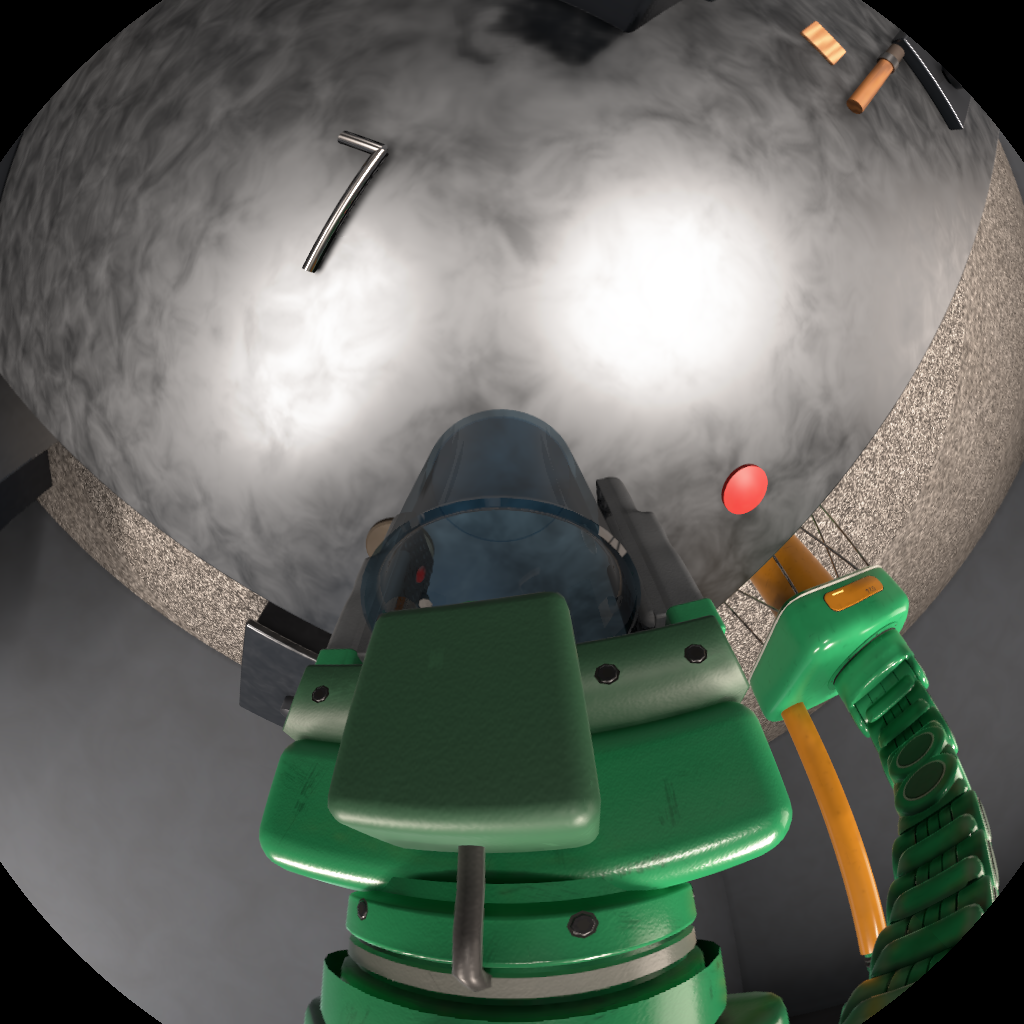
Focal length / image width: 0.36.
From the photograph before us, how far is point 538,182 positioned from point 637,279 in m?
0.106

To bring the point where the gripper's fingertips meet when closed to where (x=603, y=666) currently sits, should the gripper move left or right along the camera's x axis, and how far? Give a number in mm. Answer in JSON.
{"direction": "right", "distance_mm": 18}

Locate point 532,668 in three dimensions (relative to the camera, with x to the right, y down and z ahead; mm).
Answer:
(3, 19, 44)

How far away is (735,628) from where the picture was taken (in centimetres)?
169.6

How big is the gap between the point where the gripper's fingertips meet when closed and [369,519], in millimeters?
231

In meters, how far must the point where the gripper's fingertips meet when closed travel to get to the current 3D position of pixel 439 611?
0.104

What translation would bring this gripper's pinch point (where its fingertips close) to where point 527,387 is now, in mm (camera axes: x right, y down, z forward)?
(13, -103, 125)

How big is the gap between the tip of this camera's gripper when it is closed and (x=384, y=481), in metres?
0.203

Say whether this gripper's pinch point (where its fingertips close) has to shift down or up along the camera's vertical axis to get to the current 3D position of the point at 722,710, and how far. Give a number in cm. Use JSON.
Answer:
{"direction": "down", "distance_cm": 2.9}

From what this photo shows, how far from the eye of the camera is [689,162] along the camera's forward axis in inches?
6.99

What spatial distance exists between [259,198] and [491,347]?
0.821ft

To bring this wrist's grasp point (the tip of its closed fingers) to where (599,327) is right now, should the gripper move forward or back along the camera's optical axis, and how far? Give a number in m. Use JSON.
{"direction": "forward", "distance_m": 0.099}

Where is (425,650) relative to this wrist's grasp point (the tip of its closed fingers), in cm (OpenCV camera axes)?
(-1.1, 1.5, -10.9)

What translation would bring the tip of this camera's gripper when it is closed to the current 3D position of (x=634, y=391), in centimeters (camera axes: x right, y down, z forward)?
(10.2, -10.3, 12.7)

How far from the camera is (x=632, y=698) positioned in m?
0.058

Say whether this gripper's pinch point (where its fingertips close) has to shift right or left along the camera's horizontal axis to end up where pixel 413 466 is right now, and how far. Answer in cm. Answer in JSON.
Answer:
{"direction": "left", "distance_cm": 8.5}

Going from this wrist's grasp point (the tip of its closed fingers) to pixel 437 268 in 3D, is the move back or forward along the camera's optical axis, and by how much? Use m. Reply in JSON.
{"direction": "forward", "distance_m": 0.073}

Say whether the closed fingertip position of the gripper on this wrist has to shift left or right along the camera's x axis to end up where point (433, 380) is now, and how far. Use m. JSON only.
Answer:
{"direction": "left", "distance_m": 0.061}

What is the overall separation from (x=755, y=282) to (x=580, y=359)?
177 millimetres

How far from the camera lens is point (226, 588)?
148.4cm
